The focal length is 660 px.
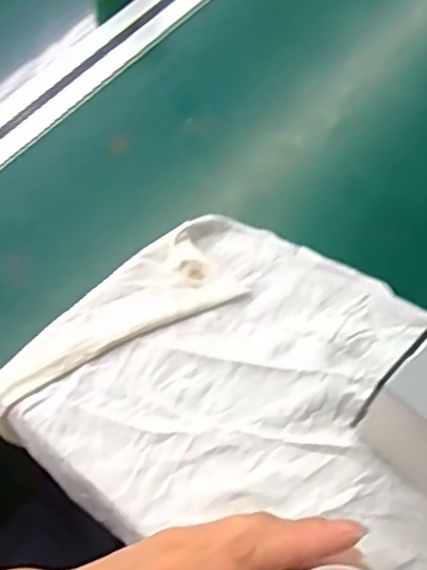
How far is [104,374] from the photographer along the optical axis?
0.383m

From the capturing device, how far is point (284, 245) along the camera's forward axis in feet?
1.377

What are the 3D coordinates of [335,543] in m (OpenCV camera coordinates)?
(0.048, 0.102, 0.254)

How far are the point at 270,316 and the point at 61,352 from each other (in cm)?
12.5

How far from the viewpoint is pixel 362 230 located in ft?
5.751

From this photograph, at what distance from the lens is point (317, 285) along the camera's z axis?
1.335 ft

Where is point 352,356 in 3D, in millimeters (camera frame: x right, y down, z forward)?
(81, 43, 386)

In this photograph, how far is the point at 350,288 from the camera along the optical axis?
405mm

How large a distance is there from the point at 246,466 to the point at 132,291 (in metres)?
0.126

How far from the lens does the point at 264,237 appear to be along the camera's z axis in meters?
0.422

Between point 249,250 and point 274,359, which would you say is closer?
point 274,359

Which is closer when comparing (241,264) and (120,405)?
(120,405)

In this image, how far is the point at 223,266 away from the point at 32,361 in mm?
128

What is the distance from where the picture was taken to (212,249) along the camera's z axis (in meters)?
0.425

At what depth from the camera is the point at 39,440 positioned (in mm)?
369

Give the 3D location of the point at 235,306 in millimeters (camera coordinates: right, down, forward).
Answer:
(13, 14, 401)

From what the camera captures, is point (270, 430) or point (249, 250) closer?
point (270, 430)

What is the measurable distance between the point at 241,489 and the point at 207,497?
0.019m

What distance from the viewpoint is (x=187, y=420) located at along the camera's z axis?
370 mm

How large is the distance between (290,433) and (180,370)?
2.86 inches

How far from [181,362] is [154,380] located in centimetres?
1.9
